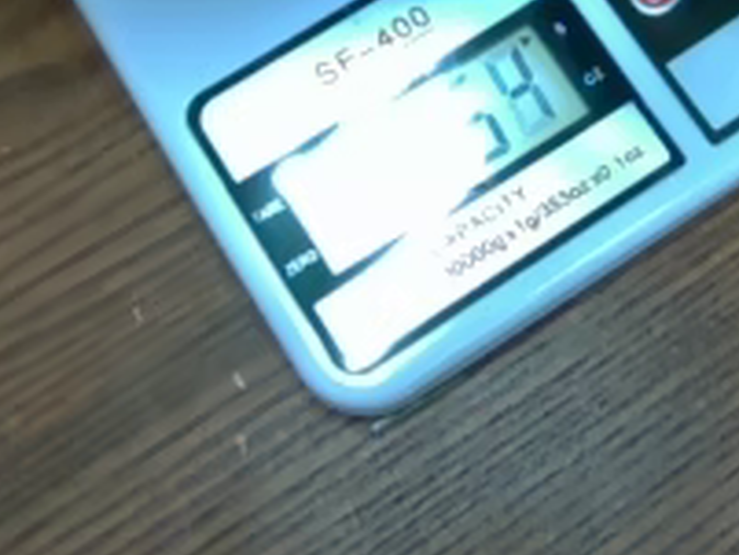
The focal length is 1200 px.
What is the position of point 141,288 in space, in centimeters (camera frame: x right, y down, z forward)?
(-4.1, 0.1, 22.3)

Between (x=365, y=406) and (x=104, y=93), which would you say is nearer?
(x=365, y=406)

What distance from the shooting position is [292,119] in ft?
0.678

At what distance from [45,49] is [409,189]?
8.5 centimetres

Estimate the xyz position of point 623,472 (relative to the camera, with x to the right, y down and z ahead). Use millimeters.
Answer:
(43, 32, 203)

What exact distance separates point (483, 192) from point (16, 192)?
3.57 inches

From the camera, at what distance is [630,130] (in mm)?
201

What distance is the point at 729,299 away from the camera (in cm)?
20.7

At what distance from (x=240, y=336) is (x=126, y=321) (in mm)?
21

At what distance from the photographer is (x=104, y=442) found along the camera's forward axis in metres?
0.217

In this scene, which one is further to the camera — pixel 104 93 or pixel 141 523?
pixel 104 93

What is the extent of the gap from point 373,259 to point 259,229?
2.0 cm

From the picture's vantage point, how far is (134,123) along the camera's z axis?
23.2 centimetres

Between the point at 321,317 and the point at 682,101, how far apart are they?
7.2 cm

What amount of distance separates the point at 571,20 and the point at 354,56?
3.9 centimetres

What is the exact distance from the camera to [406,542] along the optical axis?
205mm

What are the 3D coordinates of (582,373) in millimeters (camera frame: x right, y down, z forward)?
(37, 16, 207)

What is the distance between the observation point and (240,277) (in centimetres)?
20.3

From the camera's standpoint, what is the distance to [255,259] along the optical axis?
20.3 cm

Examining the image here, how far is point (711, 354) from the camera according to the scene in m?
0.205
